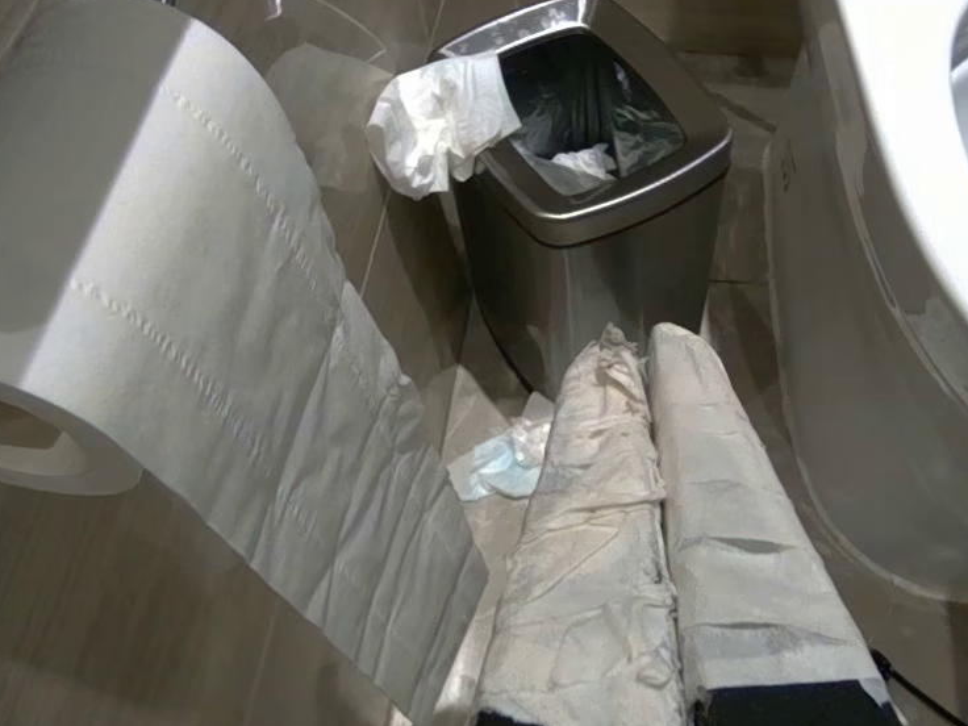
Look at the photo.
Prompt: If this photo were flipped top to bottom, which half would the toilet roll at (100, 280) appear in, left or right?
Response: left

Prompt: If the image were mirrored left to right before planning, on which side, left or right, would the toilet roll at (100, 280) appear?
Response: right

Prompt: A rope from the camera is just long enough to reach the toilet roll at (100, 280). Would it reach the tissue scrap at (445, 116) too?
Response: no

Prompt: If you index the photo as a matrix with rows counted from the top, does the tissue scrap at (445, 116) sit in an earlier row than the toilet roll at (100, 280)?
Response: yes

